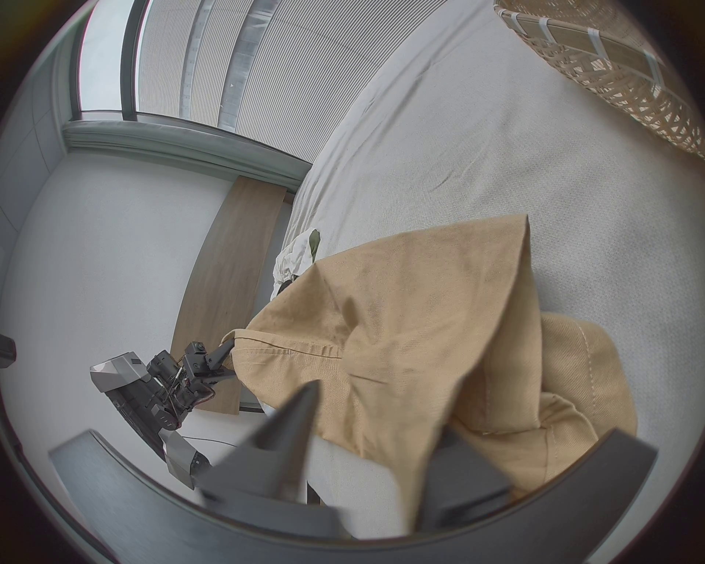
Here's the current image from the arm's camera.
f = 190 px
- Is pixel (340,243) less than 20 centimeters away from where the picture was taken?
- no
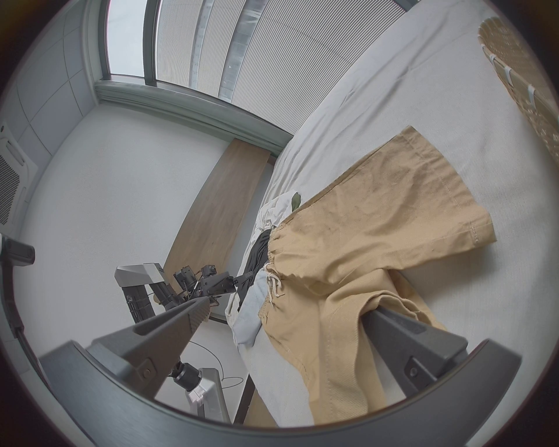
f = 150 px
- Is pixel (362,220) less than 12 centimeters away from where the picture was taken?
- no
